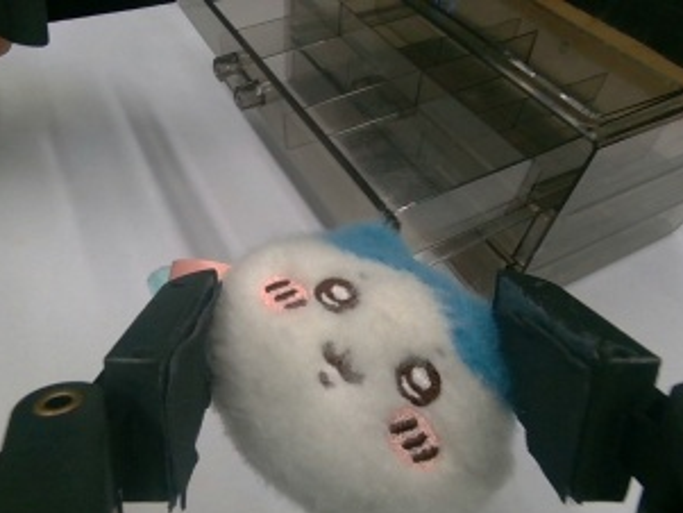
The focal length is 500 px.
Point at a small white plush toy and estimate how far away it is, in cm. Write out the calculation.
Location: (357, 368)
Opposite edges: (222, 418), (500, 361)
Size in the image = sqrt((500 - 222)**2 + (418 - 361)**2) = 284 px
Real size ~ 5.1 cm
Distance = focal length * real size / size in the image = 500 * 5.1 / 284 = 9.0 cm
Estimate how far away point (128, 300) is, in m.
0.240
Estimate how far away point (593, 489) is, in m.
0.072
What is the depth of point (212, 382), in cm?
9.0
